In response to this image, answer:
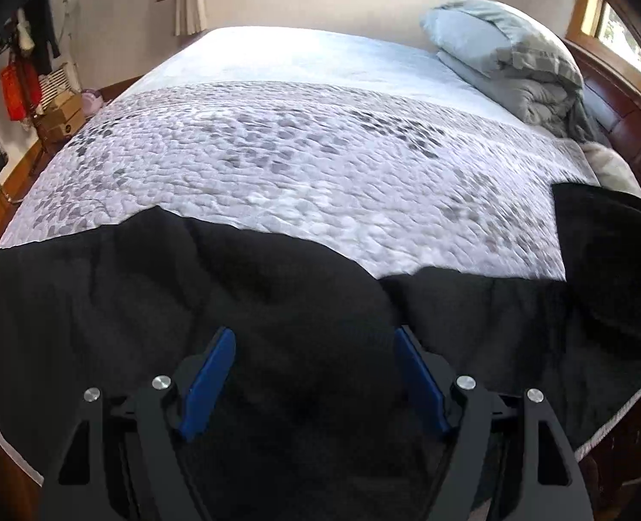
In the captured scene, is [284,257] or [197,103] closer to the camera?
[284,257]

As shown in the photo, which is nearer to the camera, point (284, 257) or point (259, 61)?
point (284, 257)

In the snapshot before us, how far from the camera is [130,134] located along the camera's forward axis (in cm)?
32.3

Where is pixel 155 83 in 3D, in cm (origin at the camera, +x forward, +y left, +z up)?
(48.3, 44.0, 48.1)

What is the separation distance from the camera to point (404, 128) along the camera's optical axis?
1.338ft

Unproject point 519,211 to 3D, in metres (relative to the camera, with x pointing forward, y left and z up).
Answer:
(0.316, -0.308, 0.076)

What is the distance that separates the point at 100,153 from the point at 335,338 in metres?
0.450

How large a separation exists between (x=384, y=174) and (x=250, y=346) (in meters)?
0.263

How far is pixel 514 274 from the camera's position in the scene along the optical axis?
24.9 centimetres

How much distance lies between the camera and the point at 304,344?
5.59 inches

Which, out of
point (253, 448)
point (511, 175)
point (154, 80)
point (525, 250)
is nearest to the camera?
point (253, 448)

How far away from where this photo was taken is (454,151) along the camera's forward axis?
1.273 feet

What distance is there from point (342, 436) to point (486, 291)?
16.8cm

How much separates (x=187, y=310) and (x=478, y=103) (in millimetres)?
931

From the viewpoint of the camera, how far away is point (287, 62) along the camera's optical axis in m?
0.603

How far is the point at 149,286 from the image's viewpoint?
146mm

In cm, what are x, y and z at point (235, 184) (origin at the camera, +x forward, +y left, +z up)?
(26.6, 9.1, 8.2)

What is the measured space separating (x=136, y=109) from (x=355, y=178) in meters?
0.483

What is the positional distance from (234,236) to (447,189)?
11.01 inches

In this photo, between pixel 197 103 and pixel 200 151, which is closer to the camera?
pixel 200 151

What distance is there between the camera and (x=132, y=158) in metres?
0.283

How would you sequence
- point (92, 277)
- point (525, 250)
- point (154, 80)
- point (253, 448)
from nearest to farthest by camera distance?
1. point (253, 448)
2. point (92, 277)
3. point (525, 250)
4. point (154, 80)

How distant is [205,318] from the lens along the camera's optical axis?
0.481 ft
